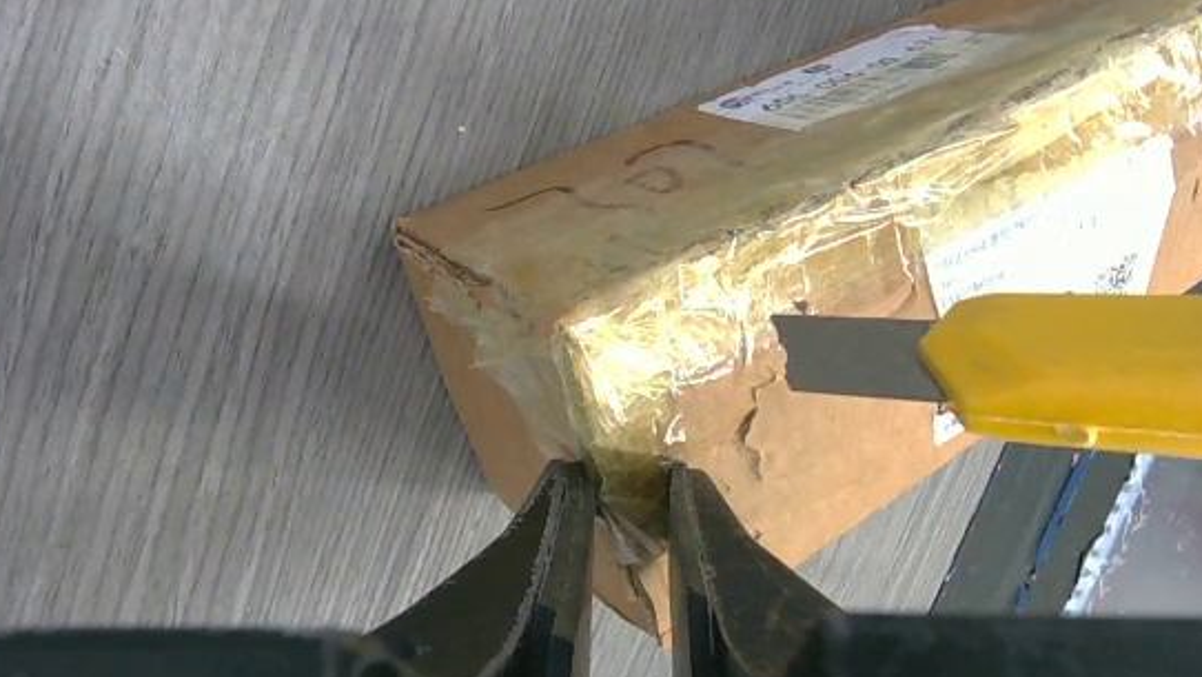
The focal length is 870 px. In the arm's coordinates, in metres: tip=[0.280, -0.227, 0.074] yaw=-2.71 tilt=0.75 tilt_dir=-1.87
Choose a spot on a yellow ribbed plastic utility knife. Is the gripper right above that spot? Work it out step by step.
Yellow ribbed plastic utility knife: pixel (1169, 376)
Going straight down, the gripper lands at: (482, 375)
Gap right in the image ~ 0.008 m
Gap up in the image ~ 0.042 m
Image right, in the arm's axes = (cos(yaw), sin(yaw)) = (cos(-2.71), sin(-2.71)) = (-0.908, -0.418)
Image up, in the arm's axes = (-sin(yaw), cos(yaw)) = (0.418, -0.908)
Move = gap right * image right + gap up * image up = 0.008 * (-0.908, -0.418) + 0.042 * (0.418, -0.908) = (0.010, -0.041) m
New position = tip + move = (0.280, -0.227) + (0.010, -0.041) = (0.290, -0.268) m
Distance to move = sqrt(0.010**2 + (-0.041)**2) = 0.042 m
Lined up (within 0.02 m)? 0.042 >= 0.02, so no
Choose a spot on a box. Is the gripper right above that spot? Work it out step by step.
Box: pixel (1101, 120)
Going straight down, the gripper lands at: (482, 375)
Gap right in the image ~ 0.102 m
Gap up in the image ~ 0.057 m
Image right, in the arm's axes = (cos(yaw), sin(yaw)) = (cos(-2.71), sin(-2.71)) = (-0.908, -0.418)
Image up, in the arm's axes = (-sin(yaw), cos(yaw)) = (0.418, -0.908)
Move = gap right * image right + gap up * image up = 0.102 * (-0.908, -0.418) + 0.057 * (0.418, -0.908) = (-0.069, -0.094) m
New position = tip + move = (0.280, -0.227) + (-0.069, -0.094) = (0.211, -0.321) m
Distance to move = sqrt((-0.069)**2 + (-0.094)**2) = 0.117 m
Lined up (within 0.02 m)? 0.117 >= 0.02, so no
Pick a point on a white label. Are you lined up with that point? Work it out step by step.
White label: pixel (908, 58)
Going straight down, the gripper lands at: (482, 375)
Gap right in the image ~ 0.093 m
Gap up in the image ~ 0.070 m
Image right, in the arm's axes = (cos(yaw), sin(yaw)) = (cos(-2.71), sin(-2.71)) = (-0.908, -0.418)
Image up, in the arm's axes = (-sin(yaw), cos(yaw)) = (0.418, -0.908)
Move = gap right * image right + gap up * image up = 0.093 * (-0.908, -0.418) + 0.070 * (0.418, -0.908) = (-0.055, -0.102) m
New position = tip + move = (0.280, -0.227) + (-0.055, -0.102) = (0.225, -0.329) m
Distance to move = sqrt((-0.055)**2 + (-0.102)**2) = 0.116 m
Lined up (within 0.02 m)? 0.116 >= 0.02, so no
